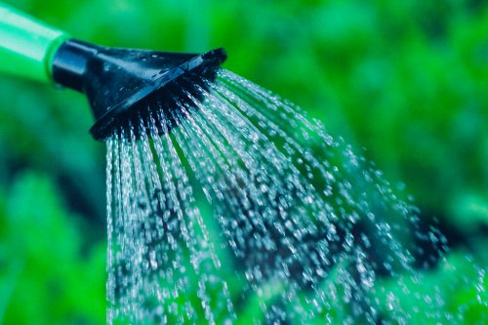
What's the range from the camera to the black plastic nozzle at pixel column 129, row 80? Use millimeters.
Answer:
Approximately 487 mm.
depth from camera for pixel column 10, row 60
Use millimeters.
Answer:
Approximately 532 mm.
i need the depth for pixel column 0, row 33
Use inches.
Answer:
Approximately 20.7 in.
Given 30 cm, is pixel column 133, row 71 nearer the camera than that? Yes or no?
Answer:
No.
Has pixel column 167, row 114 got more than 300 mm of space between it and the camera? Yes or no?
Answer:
Yes.
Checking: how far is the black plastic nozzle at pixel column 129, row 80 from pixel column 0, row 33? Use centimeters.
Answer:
Approximately 10.0 cm.
